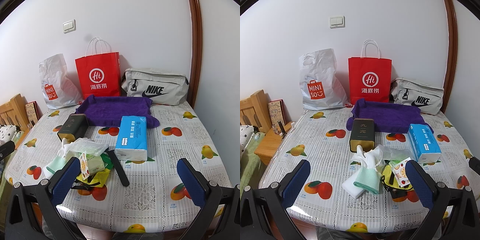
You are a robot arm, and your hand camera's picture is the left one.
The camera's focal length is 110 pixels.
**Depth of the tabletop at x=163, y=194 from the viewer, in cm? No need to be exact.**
around 22 centimeters

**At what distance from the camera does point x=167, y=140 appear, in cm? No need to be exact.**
around 37 centimeters

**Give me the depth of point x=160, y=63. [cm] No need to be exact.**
around 63 centimeters

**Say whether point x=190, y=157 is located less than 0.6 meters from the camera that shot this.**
yes

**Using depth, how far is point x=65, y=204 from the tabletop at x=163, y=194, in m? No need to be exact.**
around 0.26 meters

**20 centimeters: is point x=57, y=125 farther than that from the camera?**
yes

